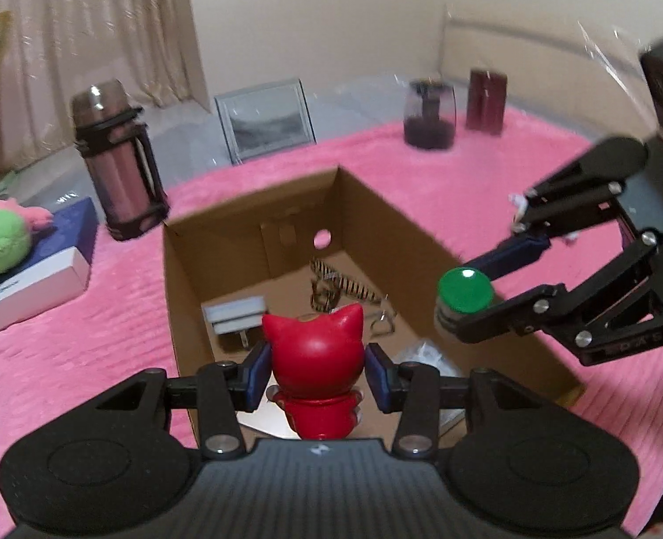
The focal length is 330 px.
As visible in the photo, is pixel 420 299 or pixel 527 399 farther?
pixel 420 299

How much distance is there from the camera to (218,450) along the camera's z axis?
57 mm

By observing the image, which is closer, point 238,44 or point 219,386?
point 219,386

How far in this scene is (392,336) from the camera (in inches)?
13.36

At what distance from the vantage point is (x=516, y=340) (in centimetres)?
19.9

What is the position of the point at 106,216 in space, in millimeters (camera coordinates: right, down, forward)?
(-411, -98, 497)

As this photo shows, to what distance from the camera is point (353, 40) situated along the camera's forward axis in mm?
1182

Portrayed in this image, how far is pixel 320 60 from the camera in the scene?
1177mm

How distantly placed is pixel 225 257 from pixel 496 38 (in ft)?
5.149

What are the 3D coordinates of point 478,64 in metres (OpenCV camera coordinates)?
(0.723, -0.990, 1.260)

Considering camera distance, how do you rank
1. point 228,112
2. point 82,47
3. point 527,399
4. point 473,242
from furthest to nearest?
point 82,47 → point 228,112 → point 473,242 → point 527,399

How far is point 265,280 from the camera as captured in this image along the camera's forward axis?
1.353 ft

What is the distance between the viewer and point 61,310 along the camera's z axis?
1.264 ft

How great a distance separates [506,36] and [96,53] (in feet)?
6.808

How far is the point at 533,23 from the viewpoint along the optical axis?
90.9 centimetres

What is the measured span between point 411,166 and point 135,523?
658 mm

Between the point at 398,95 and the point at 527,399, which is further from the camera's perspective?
the point at 398,95

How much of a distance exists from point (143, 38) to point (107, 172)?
1484mm

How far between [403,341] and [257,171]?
1.497 feet

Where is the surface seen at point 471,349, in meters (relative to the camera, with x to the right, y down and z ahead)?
(0.117, 0.067, 0.252)

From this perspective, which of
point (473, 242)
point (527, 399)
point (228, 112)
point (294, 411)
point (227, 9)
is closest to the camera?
point (527, 399)

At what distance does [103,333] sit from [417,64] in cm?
169.1

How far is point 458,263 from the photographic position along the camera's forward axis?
0.772ft
